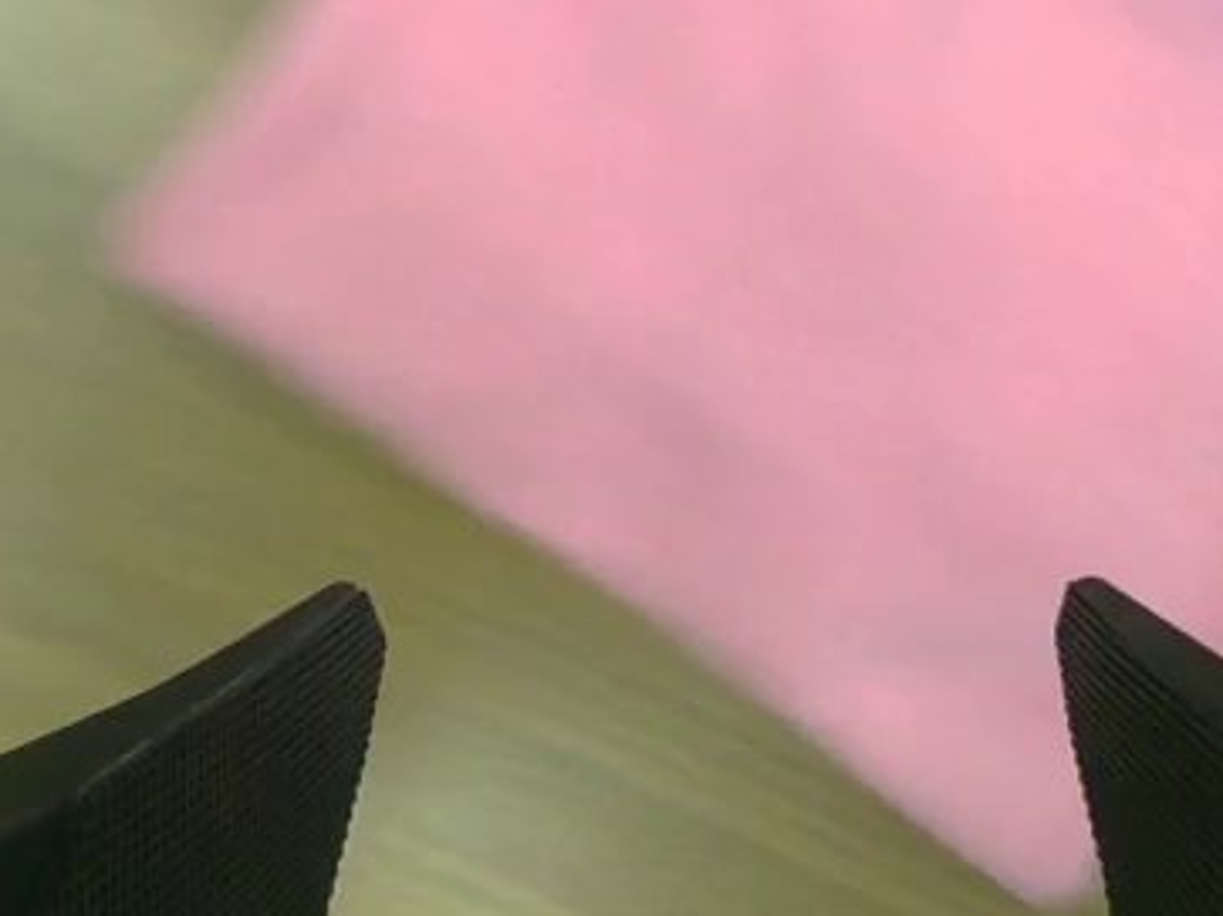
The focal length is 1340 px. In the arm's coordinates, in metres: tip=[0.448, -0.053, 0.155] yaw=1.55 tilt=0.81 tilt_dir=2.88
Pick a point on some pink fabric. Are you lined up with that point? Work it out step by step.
Pink fabric: at (778, 143)
Going straight down, the gripper lands at: (582, 475)
Error right in the image: about 0.042 m
Error up in the image: about 0.069 m
Image right, in the arm's axes = (cos(yaw), sin(yaw)) = (cos(1.55), sin(1.55)) = (0.021, 1.000)
Image up, in the arm's axes = (-sin(yaw), cos(yaw)) = (-1.000, 0.021)
Move = error right * image right + error up * image up = 0.042 * (0.021, 1.000) + 0.069 * (-1.000, 0.021) = (-0.068, 0.043) m
New position = tip + move = (0.448, -0.053) + (-0.068, 0.043) = (0.380, -0.010) m
Distance to move = sqrt((-0.068)^2 + 0.043^2) = 0.080 m
Lined up (within 0.02 m)? 0.080 >= 0.02, so no
